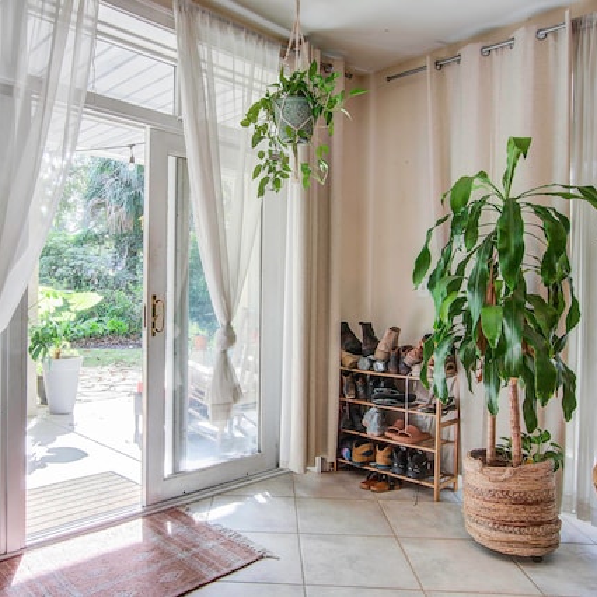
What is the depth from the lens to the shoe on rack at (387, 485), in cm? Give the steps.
Edge pixels: (368, 488), (400, 482)
True size across the view ≈ 18.7 cm
Size in pixels = √((400 - 368)² + (488 - 482)²) = 33 px
Focal length ≈ 510 px
Distance = focal length × true size / size in pixels = 510 × 18.7 / 33 = 289.0 cm
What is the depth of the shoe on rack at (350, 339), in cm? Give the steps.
Edge pixels: (347, 322), (347, 352)
True size across the view ≈ 19.1 cm
Size in pixels = 352 - 322 = 30 px
Distance = focal length × true size / size in pixels = 510 × 19.1 / 30 = 324.7 cm
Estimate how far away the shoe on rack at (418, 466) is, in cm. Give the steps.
Edge pixels: (417, 450), (417, 479)
True size across the view ≈ 16.8 cm
Size in pixels = 479 - 450 = 29 px
Distance = focal length × true size / size in pixels = 510 × 16.8 / 29 = 295.4 cm
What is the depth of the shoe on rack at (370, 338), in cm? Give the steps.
Edge pixels: (367, 322), (371, 355)
True size across the view ≈ 21.2 cm
Size in pixels = √((371 - 367)² + (355 - 322)²) = 33 px
Distance = focal length × true size / size in pixels = 510 × 21.2 / 33 = 327.6 cm
